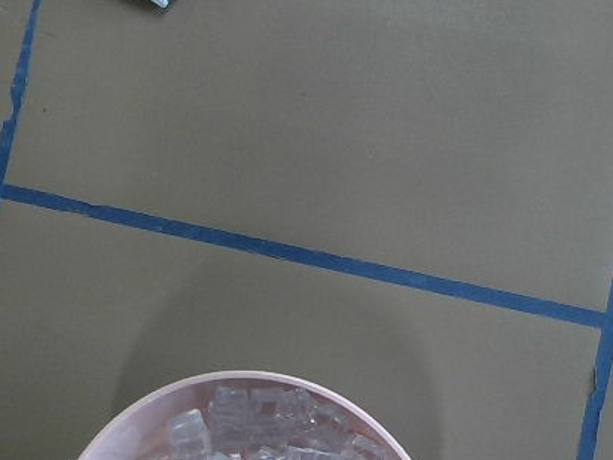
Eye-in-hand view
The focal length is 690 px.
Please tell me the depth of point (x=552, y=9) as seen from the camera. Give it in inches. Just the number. 16.9
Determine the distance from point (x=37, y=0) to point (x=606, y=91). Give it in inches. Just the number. 14.7
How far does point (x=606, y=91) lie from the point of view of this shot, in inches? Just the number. 16.7
